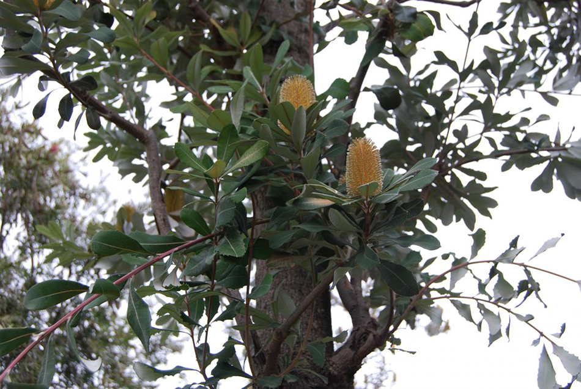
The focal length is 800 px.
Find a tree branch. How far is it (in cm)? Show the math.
Position in the image: (501, 155)
Edge pixels: (440, 172), (567, 147)
Apparent size = sqrt((567 - 440)^2 + (172 - 147)^2) = 129 px
Physical size ≈ 27.7 cm
Depth = focal length * physical size / apparent size = 800 * 27.7 / 129 = 171.8 cm
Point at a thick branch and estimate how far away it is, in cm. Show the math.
Position in the image: (149, 153)
Edge pixels: (70, 84), (170, 230)
Apparent size = sqrt((170 - 70)^2 + (230 - 84)^2) = 177 px
Physical size ≈ 36.5 cm
Depth = focal length * physical size / apparent size = 800 * 36.5 / 177 = 165.0 cm
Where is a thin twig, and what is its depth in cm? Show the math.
Position in the image: (499, 307)
Edge pixels: (431, 297), (556, 344)
Apparent size = sqrt((556 - 431)^2 + (344 - 297)^2) = 134 px
Physical size ≈ 24.9 cm
Depth = focal length * physical size / apparent size = 800 * 24.9 / 134 = 148.7 cm
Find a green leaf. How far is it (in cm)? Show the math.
Position in the image: (139, 317)
Edge pixels: (129, 282), (148, 352)
Apparent size = sqrt((148 - 129)^2 + (352 - 282)^2) = 73 px
Physical size ≈ 10.9 cm
Depth = focal length * physical size / apparent size = 800 * 10.9 / 73 = 119.5 cm
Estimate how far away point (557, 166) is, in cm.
177.6
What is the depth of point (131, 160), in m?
1.950
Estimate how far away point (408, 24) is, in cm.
161.2
